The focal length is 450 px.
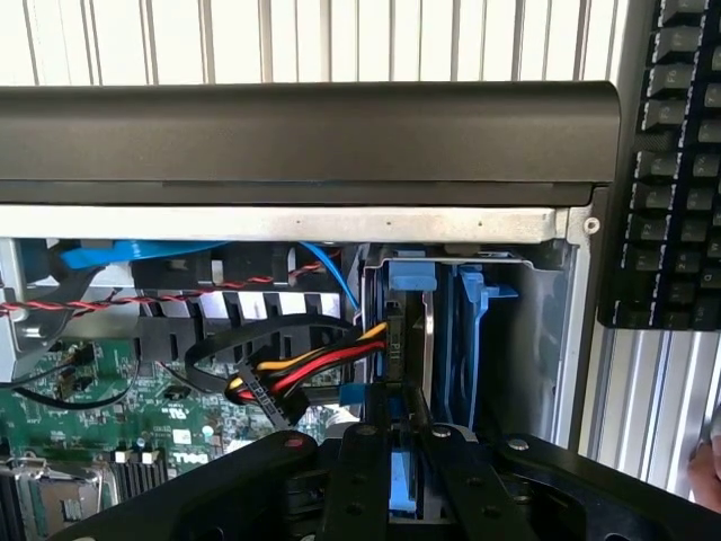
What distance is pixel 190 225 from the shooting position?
0.142 meters

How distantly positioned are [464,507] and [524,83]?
4.73 inches

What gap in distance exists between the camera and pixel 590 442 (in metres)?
0.339

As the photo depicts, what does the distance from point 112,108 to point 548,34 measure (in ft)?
0.876

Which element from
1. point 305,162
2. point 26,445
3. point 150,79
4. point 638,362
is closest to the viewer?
point 305,162

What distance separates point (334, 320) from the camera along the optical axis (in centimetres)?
20.6

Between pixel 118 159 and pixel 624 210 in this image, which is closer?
pixel 118 159

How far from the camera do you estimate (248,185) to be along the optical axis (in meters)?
0.138

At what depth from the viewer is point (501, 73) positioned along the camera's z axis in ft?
0.947

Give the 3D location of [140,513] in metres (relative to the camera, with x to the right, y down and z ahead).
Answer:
(-0.037, 0.040, 0.073)

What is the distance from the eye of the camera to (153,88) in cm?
14.1

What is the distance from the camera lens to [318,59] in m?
0.295

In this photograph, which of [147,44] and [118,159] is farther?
[147,44]

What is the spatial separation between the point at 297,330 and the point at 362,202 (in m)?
0.110

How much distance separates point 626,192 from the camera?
0.276 meters

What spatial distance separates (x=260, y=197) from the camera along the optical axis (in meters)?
0.139

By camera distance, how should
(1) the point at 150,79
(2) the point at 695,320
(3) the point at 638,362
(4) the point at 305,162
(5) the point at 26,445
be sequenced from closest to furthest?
1. (4) the point at 305,162
2. (2) the point at 695,320
3. (1) the point at 150,79
4. (3) the point at 638,362
5. (5) the point at 26,445

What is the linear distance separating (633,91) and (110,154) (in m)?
0.292

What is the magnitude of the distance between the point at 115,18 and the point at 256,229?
10.15 inches

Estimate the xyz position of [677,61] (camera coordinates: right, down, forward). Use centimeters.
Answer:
(18.0, -12.1, 24.9)

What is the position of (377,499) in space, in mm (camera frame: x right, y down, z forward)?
(3, 38, 75)

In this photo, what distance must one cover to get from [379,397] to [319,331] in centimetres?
10.3
